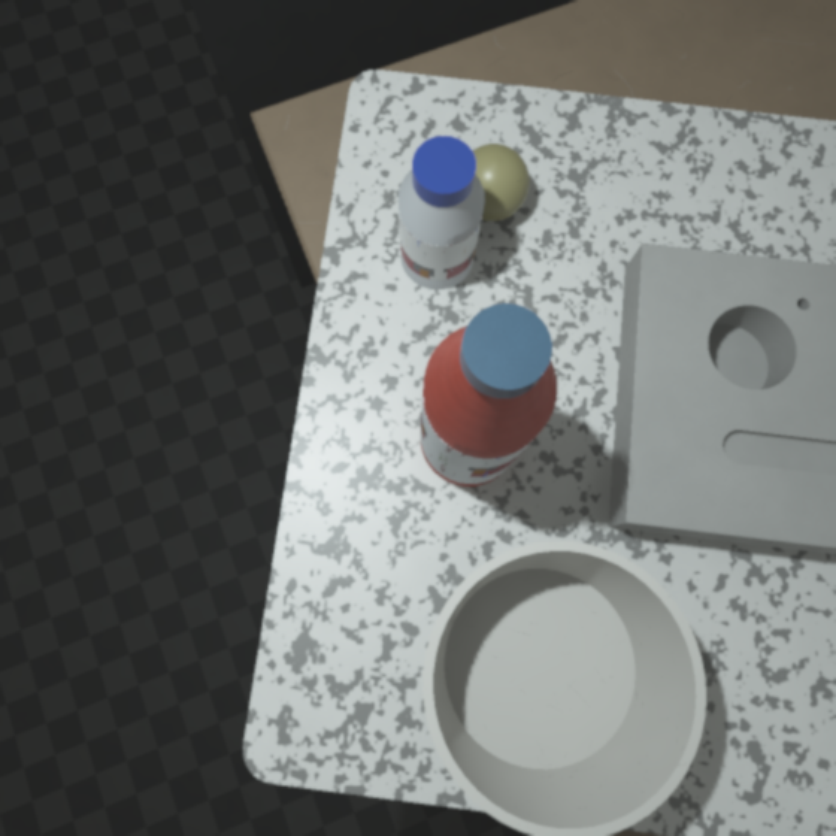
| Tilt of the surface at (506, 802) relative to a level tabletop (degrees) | 84° |
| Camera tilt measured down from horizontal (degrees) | 78° |
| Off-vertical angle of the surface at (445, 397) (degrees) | 22° |
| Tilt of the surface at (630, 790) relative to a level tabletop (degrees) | 84° |
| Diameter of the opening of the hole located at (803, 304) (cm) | 0.7 centimeters |
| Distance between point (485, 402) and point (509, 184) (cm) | 18.9 centimeters |
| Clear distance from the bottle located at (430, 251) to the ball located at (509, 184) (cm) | 0.4 centimeters |
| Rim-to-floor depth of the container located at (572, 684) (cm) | 6.2 centimeters |
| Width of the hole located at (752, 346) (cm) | 4.7 centimeters |
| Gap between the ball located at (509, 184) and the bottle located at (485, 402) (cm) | 9.9 centimeters |
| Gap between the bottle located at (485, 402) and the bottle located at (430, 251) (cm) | 6.4 centimeters |
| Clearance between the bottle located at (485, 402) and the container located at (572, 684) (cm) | 3.7 centimeters |
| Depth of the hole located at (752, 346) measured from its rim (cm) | 3.1 centimeters |
